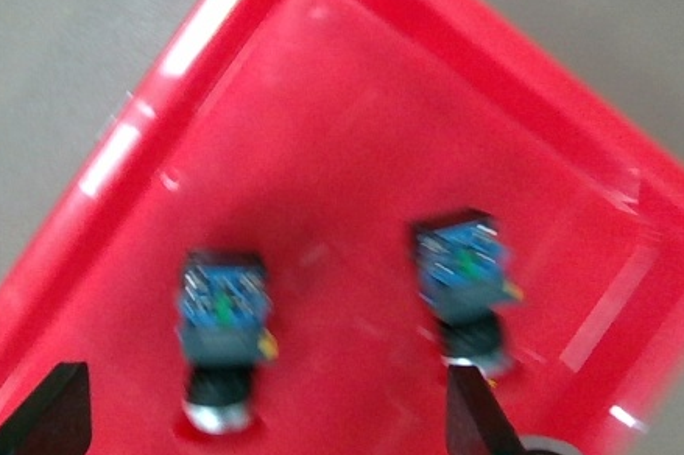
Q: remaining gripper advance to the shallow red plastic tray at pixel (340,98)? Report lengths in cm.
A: 11.0 centimeters
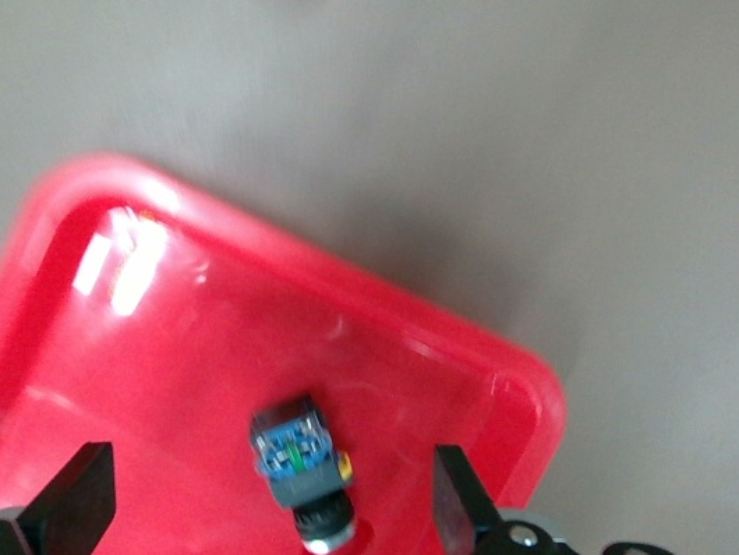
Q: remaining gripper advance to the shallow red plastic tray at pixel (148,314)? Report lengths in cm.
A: 9.4 centimeters
